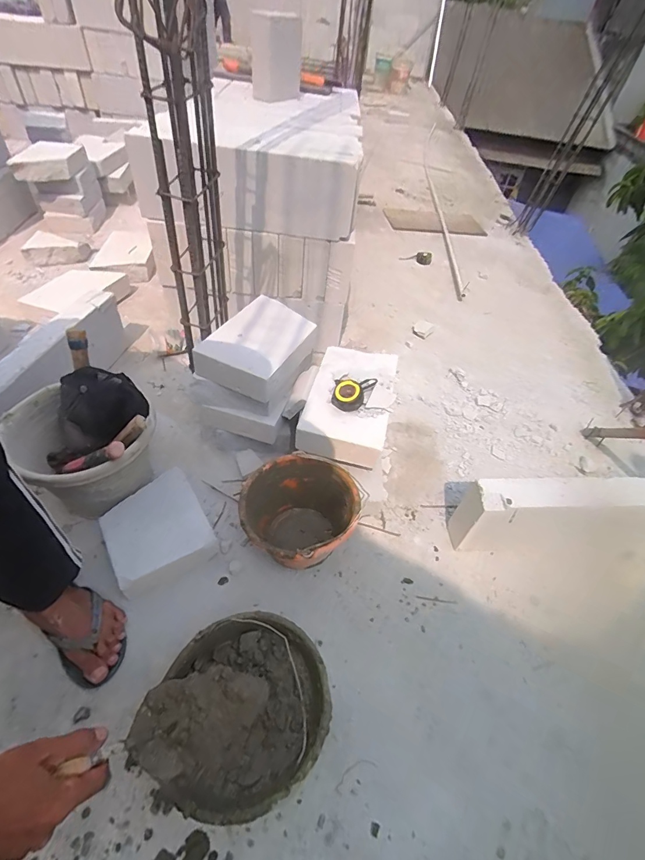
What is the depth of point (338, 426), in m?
0.981
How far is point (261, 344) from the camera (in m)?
0.983
